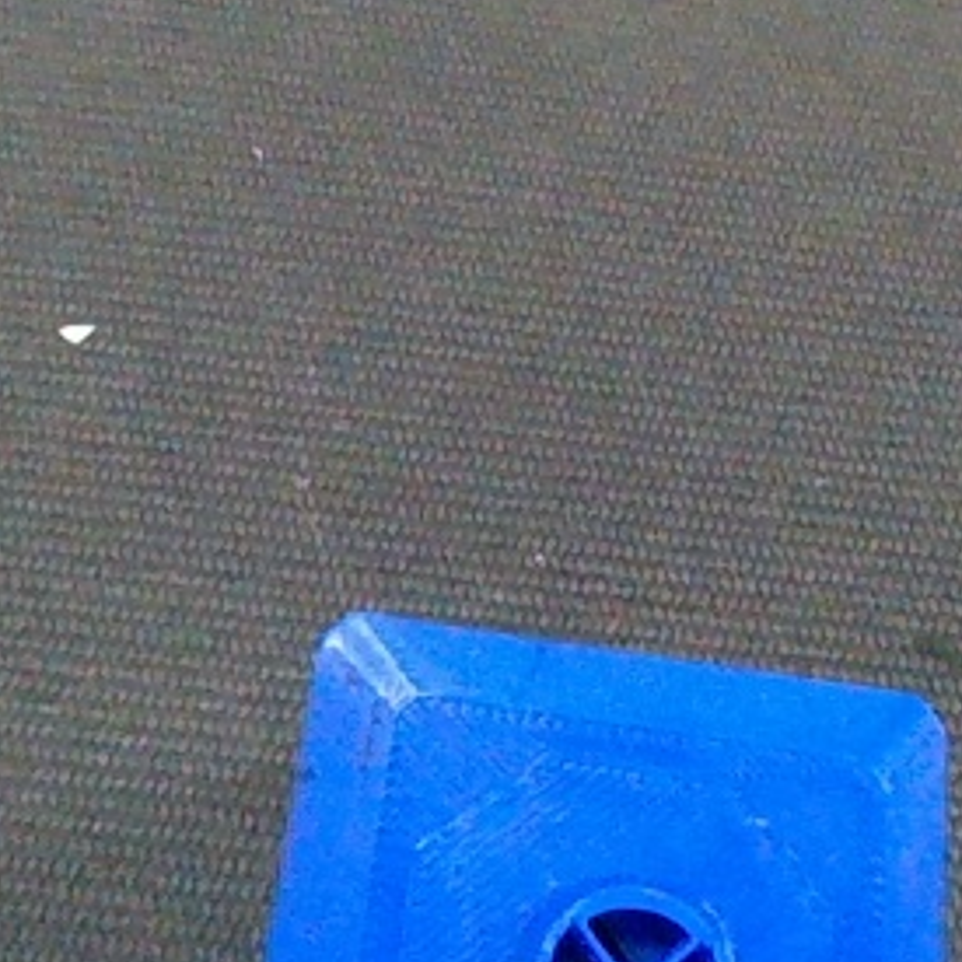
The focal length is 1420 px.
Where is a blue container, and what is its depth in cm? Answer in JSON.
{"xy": [603, 946], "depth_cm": 8.5}
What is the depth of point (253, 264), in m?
0.184
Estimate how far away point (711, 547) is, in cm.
16.9
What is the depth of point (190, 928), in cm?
14.8
